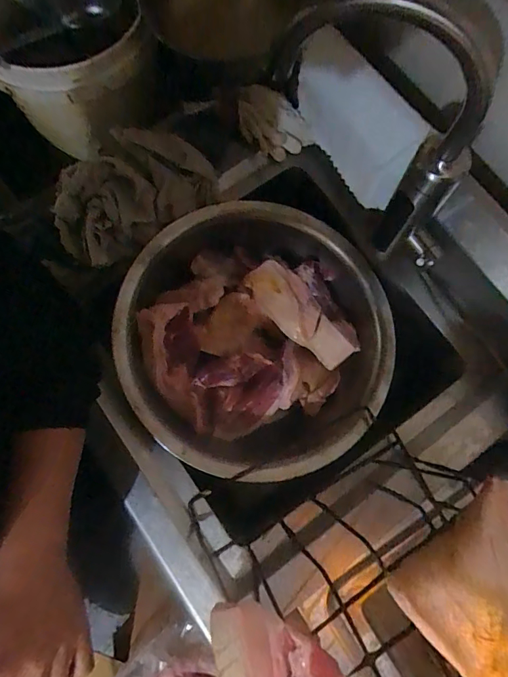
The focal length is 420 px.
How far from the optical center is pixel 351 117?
23.66 inches

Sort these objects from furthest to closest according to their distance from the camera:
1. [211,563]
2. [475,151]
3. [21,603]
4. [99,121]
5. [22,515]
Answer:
[99,121] > [475,151] > [211,563] > [22,515] > [21,603]

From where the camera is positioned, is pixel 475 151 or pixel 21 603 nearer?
pixel 21 603

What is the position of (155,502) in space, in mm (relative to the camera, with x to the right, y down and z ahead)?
(-130, 217, 559)

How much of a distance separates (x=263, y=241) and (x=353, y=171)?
189 millimetres

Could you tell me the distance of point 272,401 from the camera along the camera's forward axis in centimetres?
69.0

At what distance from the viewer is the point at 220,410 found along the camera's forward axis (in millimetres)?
679

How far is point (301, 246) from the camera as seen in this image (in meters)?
0.731

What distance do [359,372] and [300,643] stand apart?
1.524 ft

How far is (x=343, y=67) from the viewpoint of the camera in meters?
0.621

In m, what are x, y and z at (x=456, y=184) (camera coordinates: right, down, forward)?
(0.205, -0.156, 0.428)

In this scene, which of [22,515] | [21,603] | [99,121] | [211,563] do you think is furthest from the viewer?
[99,121]

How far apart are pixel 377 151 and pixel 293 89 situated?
0.185m

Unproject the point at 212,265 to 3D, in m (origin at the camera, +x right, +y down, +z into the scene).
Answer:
(-0.071, -0.125, 0.722)

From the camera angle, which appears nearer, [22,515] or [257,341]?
[22,515]

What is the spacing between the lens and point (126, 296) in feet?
2.017

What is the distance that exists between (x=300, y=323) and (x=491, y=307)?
27.3cm

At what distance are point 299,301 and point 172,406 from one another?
0.267 meters

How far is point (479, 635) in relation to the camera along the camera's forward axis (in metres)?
0.296

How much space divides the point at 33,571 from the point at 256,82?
685 millimetres

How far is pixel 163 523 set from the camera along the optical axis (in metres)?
0.554

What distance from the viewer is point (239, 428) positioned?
69.8 centimetres
